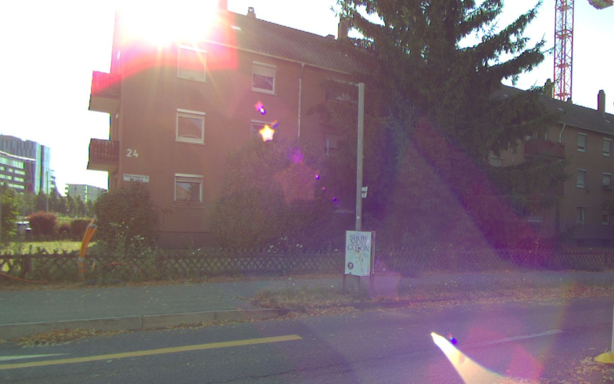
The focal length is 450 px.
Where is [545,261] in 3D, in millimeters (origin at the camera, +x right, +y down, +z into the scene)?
(7904, 2214, 14247)

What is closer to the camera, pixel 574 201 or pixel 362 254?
pixel 362 254

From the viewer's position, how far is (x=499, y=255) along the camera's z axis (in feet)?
47.2

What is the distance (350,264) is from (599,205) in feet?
100

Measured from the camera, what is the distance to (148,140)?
807 inches

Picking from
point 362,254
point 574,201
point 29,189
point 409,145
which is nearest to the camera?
point 362,254

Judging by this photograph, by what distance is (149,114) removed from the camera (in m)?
20.5

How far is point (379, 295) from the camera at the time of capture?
27.4 feet

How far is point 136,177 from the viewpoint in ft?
66.2

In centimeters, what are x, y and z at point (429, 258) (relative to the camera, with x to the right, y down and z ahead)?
(367, 192, 1326)

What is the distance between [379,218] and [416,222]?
6.20ft

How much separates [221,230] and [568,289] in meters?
12.0

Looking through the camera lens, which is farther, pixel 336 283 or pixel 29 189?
pixel 29 189

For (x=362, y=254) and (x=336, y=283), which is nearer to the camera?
(x=362, y=254)

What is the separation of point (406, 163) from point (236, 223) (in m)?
6.53

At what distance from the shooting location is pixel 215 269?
10.9 m

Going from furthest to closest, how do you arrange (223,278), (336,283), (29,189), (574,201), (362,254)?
1. (574,201)
2. (29,189)
3. (223,278)
4. (336,283)
5. (362,254)

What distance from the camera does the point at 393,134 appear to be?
16313 mm

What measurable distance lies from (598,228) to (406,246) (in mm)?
28925

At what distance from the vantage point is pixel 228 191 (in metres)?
17.4

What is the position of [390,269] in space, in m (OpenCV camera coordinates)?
(2.34, 2.08, 12.38)

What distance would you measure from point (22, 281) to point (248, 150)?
9.67 m

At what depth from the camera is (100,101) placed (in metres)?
22.2
